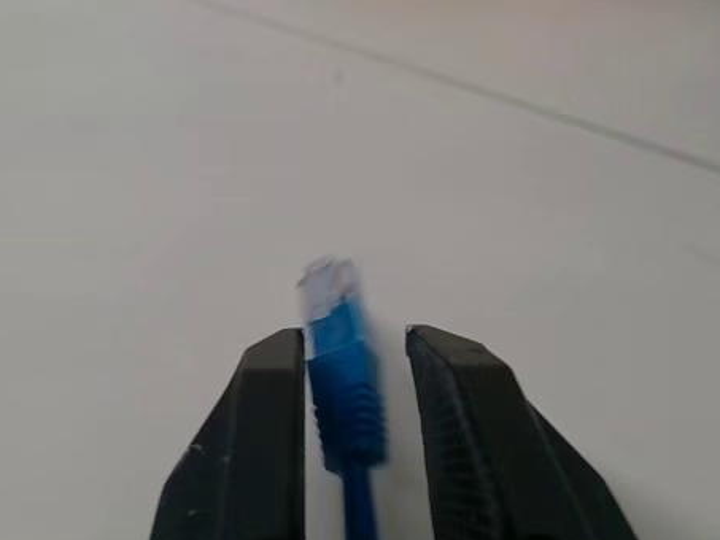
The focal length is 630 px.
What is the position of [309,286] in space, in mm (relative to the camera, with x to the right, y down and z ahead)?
(-12, 4, 145)

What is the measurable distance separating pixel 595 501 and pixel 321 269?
0.09m

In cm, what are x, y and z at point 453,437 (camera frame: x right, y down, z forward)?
(1.1, 2.0, 7.5)

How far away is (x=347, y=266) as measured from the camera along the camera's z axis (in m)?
0.15

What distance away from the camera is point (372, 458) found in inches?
3.85

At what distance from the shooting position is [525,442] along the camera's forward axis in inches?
2.71

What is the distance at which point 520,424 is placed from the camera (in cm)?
7.1

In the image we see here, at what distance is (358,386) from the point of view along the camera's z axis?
103 millimetres

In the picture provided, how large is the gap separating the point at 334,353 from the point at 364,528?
2.9 centimetres

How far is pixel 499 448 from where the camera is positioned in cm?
6.8

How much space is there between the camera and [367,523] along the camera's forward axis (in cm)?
9.3

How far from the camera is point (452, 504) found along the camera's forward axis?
0.248ft

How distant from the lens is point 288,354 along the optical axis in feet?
0.28

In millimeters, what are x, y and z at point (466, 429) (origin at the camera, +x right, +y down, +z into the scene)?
(12, 18, 71)
